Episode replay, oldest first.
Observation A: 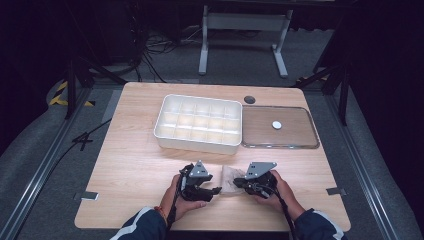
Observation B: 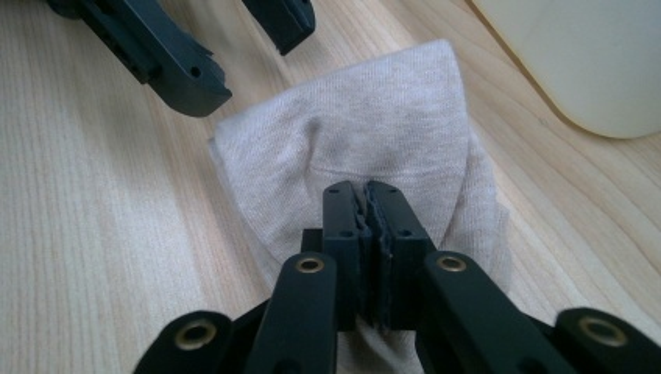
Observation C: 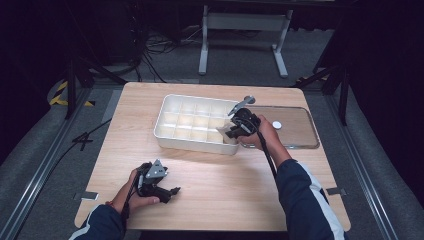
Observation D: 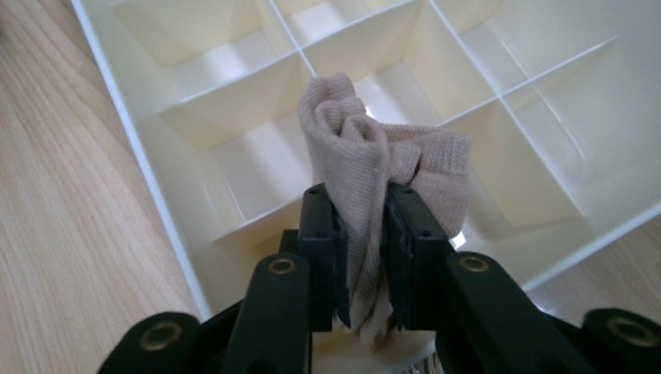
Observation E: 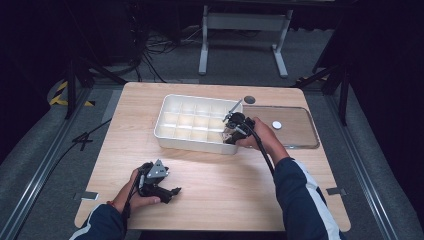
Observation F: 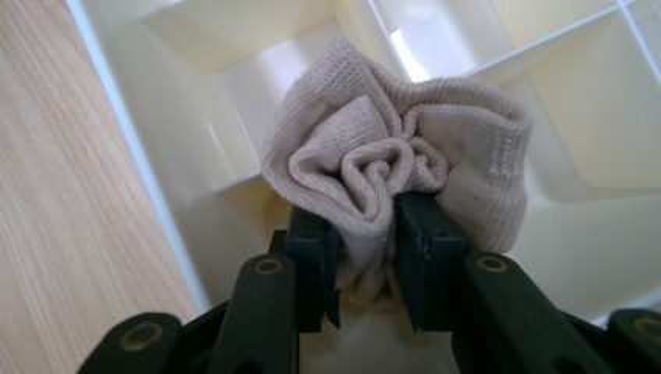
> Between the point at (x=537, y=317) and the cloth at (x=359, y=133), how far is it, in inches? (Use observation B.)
3.3 inches or so.
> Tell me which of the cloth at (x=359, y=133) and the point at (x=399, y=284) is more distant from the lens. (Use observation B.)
That would be the cloth at (x=359, y=133).
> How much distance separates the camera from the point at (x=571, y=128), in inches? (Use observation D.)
I'd estimate 7.1 inches.
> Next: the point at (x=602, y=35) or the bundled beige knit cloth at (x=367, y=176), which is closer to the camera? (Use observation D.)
Looks like the bundled beige knit cloth at (x=367, y=176).
